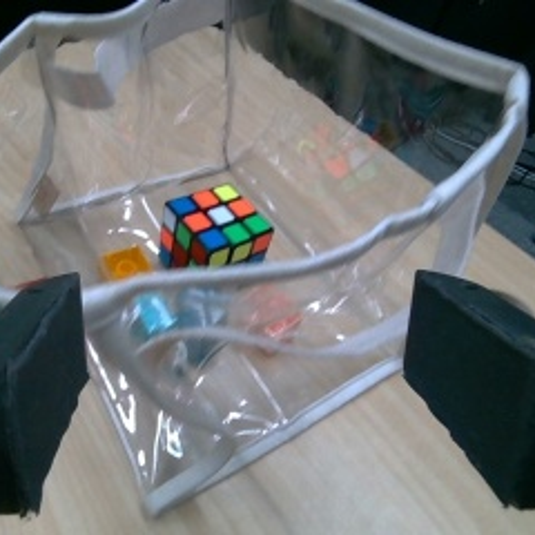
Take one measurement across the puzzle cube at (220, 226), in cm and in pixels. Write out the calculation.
Real size ≈ 7.6 cm
Opposite edges: (161, 226), (270, 226)
Apparent size = 270 − 161 = 109 px
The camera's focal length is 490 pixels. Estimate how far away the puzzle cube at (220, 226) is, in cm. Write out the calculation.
Depth = focal length × real size / apparent size = 490 × 7.6 / 109 = 34.2 cm
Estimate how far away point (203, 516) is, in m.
0.257
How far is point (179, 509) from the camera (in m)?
0.258
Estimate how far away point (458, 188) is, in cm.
15.5
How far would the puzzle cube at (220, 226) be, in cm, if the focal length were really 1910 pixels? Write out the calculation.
Depth = focal length × real size / apparent size = 1910 × 7.6 / 109 = 133.2 cm
